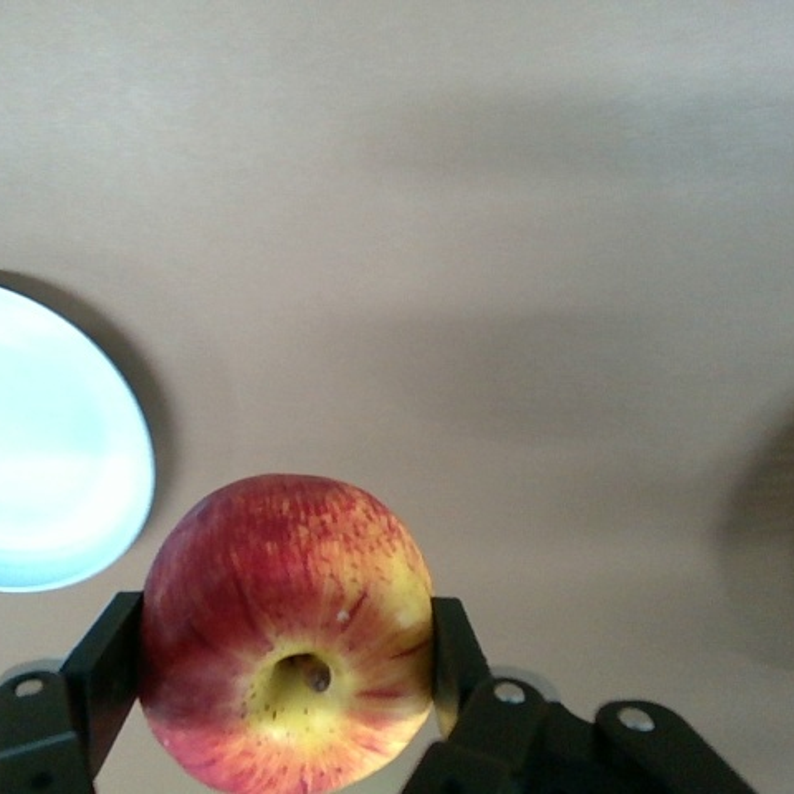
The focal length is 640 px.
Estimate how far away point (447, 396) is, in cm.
36.3
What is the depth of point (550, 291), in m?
0.34
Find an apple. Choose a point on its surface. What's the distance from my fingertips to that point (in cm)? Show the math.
Where the fingertips would meet: pixel (287, 646), depth ≈ 16.4 cm
Apple: pixel (286, 640), depth ≈ 13.1 cm
Forward = object depth - fingertip depth = 13.1 - 16.4 = -3.3 cm
Right of the fingertips ≈ 0.2 cm
Down from the fingertips ≈ -1.4 cm
Straight-line distance = √(forward² + right² + down²) = √((-3.3)² + 0.2² + (-1.4)²) = 3.6 cm
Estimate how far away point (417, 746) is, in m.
0.48
